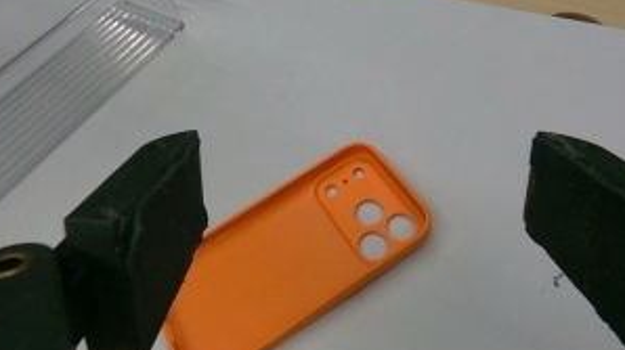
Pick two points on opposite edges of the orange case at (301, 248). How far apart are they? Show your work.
Physical size ~ 15.4 cm
Endpoints: (168, 339), (402, 180)
Apparent size = sqrt((402 - 168)**2 + (339 - 180)**2) = 283 px
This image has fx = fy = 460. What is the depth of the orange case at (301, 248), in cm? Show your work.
Distance = focal length * physical size / apparent size = 460 * 15.4 / 283 = 25.0 cm
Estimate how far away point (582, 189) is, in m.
0.08
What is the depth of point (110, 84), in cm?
36.6
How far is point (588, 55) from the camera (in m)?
0.31
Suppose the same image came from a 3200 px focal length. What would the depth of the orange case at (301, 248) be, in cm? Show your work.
Distance = focal length * physical size / apparent size = 3200 * 15.4 / 283 = 174.1 cm
